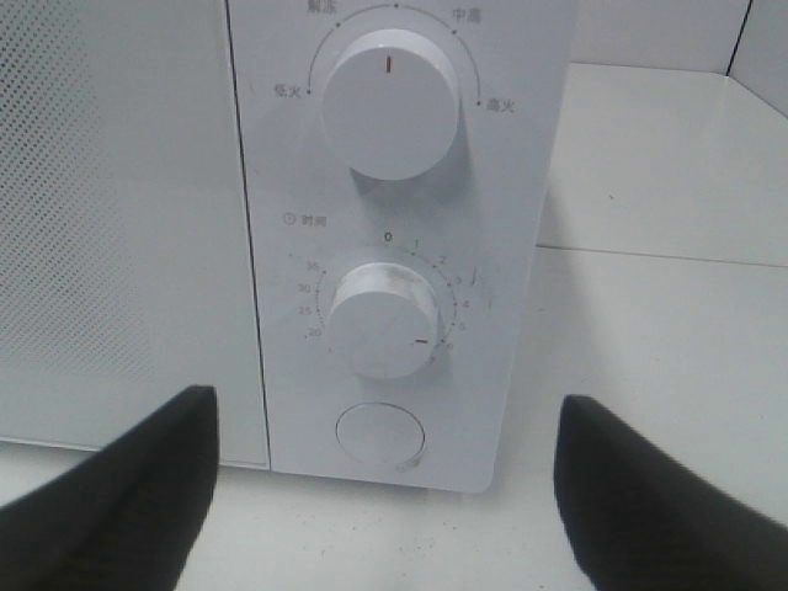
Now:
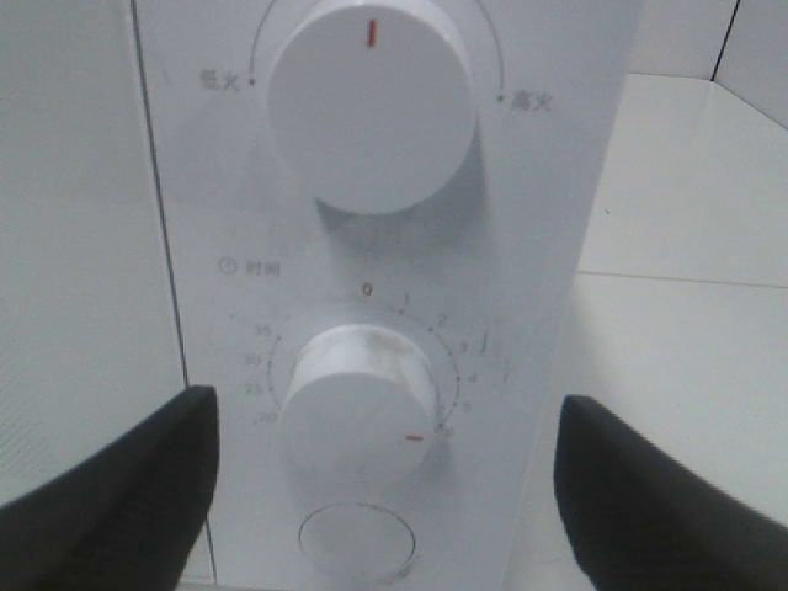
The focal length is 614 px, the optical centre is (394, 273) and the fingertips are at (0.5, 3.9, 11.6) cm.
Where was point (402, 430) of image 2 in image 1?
[413, 335]
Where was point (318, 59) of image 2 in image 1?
[354, 80]
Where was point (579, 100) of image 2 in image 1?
[533, 105]
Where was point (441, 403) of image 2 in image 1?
[442, 323]
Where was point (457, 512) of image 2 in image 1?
[456, 411]
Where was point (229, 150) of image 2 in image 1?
[292, 137]
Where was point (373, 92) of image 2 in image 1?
[390, 101]
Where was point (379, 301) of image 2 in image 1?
[397, 245]
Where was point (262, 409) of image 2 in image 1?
[311, 326]
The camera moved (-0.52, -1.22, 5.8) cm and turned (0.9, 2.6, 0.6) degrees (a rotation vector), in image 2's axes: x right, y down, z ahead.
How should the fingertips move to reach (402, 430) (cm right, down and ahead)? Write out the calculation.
Same point in image 1: (413, 335)
Lens distortion: small
With the camera's turn undone = (413, 335) rotated by (-0.9, -2.6, -0.6) degrees = (386, 345)
Disparity in y = 345 − 430 = -85 px
Pixels from centre = 345 − 273 = 72 px
Depth = (focal length × move down − pixels from centre × move ahead) / disparity = (614 × (-1.22) − 72 × 5.8) / (-85) = (-749.08 − 417.6) / (-85) = -1166.68 / (-85) = 13.7 cm
Right of the camera = (x − centre x) × depth / focal length = (402 − 394) × 13.7 / 614 = 0.2 cm
Down from the camera = (y − centre y) × depth / focal length = (430 − 273) × 13.7 / 614 = 3.5 cm
From the fingertips = (right, down, depth) − fingertips = (0.2, 3.5, 13.7) − (0.5, 3.9, 11.6) = (-0.3, -0.4, 2.1) cm
Between the fingers? no
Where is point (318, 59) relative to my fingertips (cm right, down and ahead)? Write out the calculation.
Same point in image 1: (354, 80)
Lens distortion: small
With the camera's turn undone = (354, 80) rotated by (-0.9, -2.6, -0.6) degrees = (324, 90)
Disparity in y = 90 − 59 = 31 px
Pixels from centre = 90 − 273 = -183 px
Depth = (focal length × move down − pixels from centre × move ahead) / disparity = (614 × (-1.22) − (-183) × 5.8) / 31 = (-749.08 − (-1061.4)) / 31 = 312.32 / 31 = 10.1 cm
Right of the camera = (x − centre x) × depth / focal length = (318 − 394) × 10.1 / 614 = -1.3 cm
Down from the camera = (y − centre y) × depth / focal length = (59 − 273) × 10.1 / 614 = -3.5 cm
From the fingertips = (right, down, depth) − fingertips = (-1.3, -3.5, 10.1) − (0.5, 3.9, 11.6) = (-1.8, -7.4, -1.5) cm
Between the fingers? no
